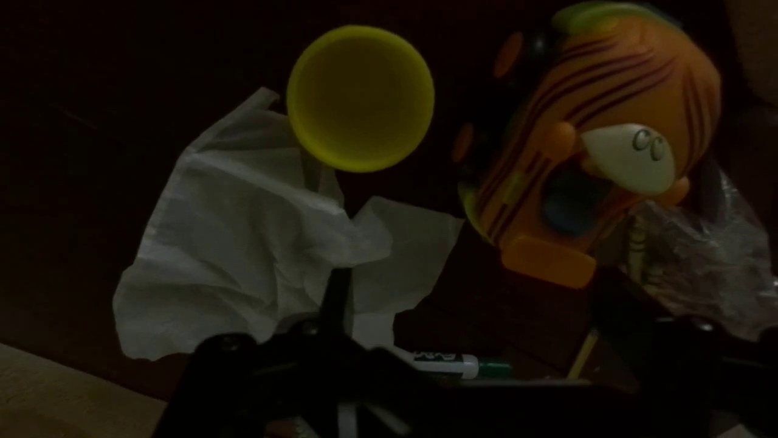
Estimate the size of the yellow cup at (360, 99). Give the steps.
Physical span ≈ 5.8 cm
Edges: (288, 86), (432, 112)
Span in the image = √((432 − 288)² + (112 − 86)²) = 146 px
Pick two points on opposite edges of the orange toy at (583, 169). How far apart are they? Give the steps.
Physical span ≈ 11.6 cm
Edges: (526, 274), (666, 21)
Span in the image = √((666 − 526)² + (274 − 21)²) = 289 px
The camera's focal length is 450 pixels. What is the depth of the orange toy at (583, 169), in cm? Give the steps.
Distance from the camera = focal length × physical span / span in the image = 450 × 11.6 / 289 = 18.1 cm
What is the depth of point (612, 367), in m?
0.350
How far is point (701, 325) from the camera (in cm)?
11.4
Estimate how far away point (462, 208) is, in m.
0.253
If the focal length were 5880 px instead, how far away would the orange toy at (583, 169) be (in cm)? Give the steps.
Distance from the camera = focal length × physical span / span in the image = 5880 × 11.6 / 289 = 236.0 cm
